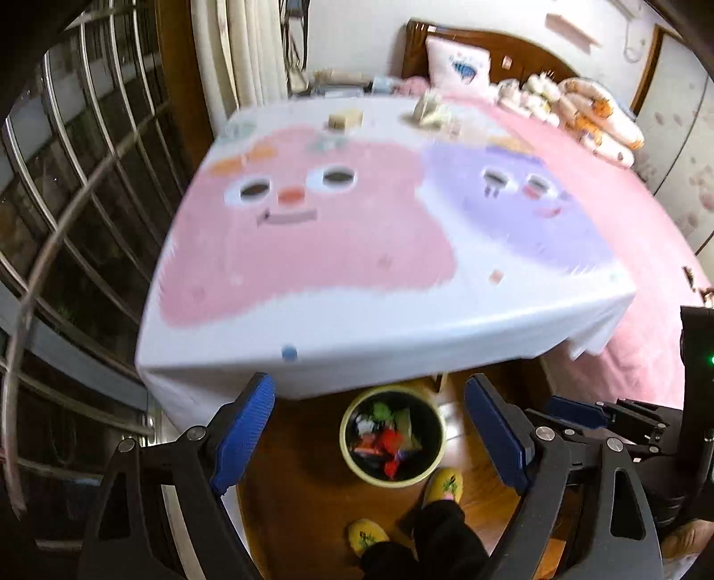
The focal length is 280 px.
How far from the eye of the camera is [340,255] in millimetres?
262

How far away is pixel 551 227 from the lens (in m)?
0.318

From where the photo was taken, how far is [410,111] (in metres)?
0.503

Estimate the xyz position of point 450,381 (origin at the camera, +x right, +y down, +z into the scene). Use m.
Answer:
(0.283, 0.249, 0.866)

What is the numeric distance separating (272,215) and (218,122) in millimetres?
666

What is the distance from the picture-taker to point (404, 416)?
2.134ft

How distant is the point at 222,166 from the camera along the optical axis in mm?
354

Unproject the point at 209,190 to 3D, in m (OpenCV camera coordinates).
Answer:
(-0.221, -0.165, 0.320)

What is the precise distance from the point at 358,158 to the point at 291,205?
5.51 inches

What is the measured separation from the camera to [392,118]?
467 millimetres

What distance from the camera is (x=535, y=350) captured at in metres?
0.350

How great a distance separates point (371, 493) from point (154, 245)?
93.8 cm

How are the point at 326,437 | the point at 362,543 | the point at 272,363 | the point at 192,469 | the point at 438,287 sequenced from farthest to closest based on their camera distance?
the point at 326,437, the point at 362,543, the point at 438,287, the point at 272,363, the point at 192,469

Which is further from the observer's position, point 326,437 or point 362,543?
point 326,437

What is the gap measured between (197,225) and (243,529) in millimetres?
836

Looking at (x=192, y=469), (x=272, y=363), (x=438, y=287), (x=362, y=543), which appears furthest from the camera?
(x=362, y=543)

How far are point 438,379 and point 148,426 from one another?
809mm

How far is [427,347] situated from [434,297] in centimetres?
4.7

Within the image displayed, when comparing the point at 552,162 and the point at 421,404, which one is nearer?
the point at 421,404

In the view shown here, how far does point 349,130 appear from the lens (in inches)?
16.51

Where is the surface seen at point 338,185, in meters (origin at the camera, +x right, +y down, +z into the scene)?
(-0.034, -0.152, 0.322)

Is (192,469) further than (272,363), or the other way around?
(272,363)

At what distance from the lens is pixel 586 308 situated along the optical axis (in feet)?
0.885
